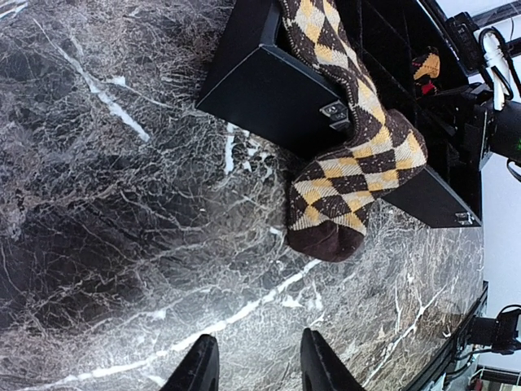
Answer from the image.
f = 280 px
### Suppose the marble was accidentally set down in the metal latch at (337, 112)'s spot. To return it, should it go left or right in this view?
left

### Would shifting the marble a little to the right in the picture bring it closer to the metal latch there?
yes

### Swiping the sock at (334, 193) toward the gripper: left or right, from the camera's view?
left

